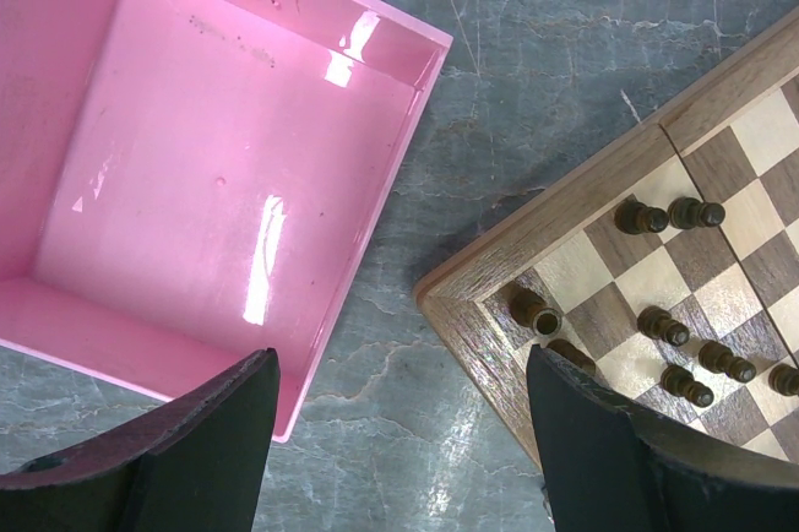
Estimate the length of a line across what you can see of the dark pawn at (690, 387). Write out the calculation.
Real span: about 2.7 cm
Edge pixels: (663, 374), (714, 399)
Apparent span = sqrt((714 - 663)^2 + (399 - 374)^2) = 57 px
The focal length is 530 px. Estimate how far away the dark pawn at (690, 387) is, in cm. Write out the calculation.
Distance from the camera = focal length * real span / apparent span = 530 * 2.7 / 57 = 25.1 cm
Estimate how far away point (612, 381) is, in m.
0.272
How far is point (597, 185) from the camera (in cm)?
25.2
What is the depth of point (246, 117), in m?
0.252
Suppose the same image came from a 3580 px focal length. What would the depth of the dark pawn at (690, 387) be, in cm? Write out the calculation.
Distance from the camera = focal length * real span / apparent span = 3580 * 2.7 / 57 = 169.6 cm
